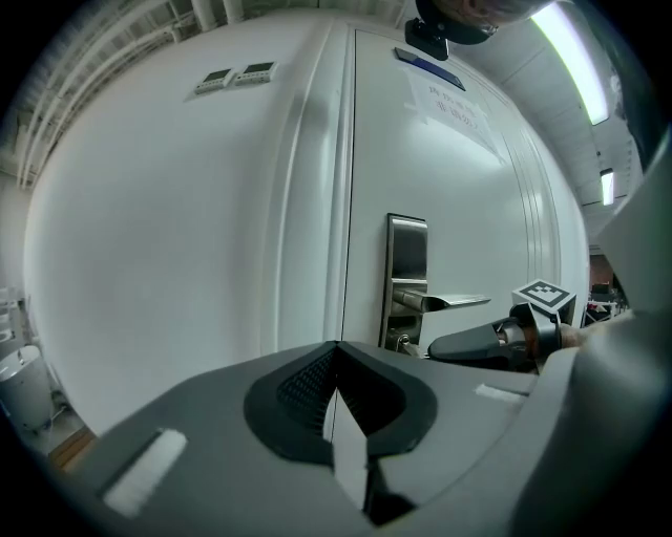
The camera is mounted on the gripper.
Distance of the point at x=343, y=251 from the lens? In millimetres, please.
219mm
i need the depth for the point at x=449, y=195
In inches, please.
9.8in
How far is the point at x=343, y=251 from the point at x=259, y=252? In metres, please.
0.113m
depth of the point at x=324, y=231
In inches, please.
8.2in
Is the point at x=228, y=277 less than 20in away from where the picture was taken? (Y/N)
Y
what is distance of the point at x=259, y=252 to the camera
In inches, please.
7.7in
